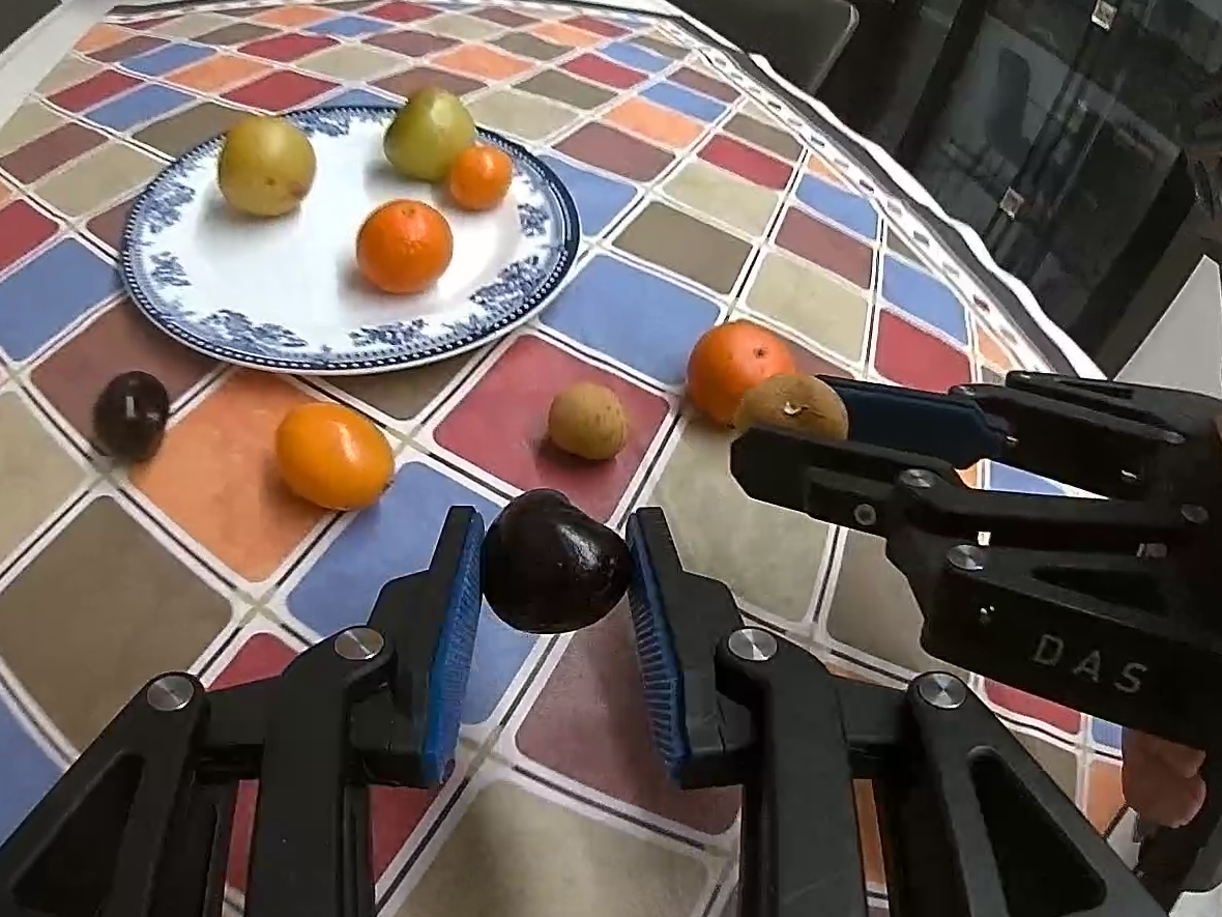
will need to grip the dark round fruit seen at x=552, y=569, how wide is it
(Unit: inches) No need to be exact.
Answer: 1 inch
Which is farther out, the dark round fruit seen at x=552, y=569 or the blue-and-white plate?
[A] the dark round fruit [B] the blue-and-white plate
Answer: B
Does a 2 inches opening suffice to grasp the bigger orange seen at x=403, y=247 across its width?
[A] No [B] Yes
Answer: B
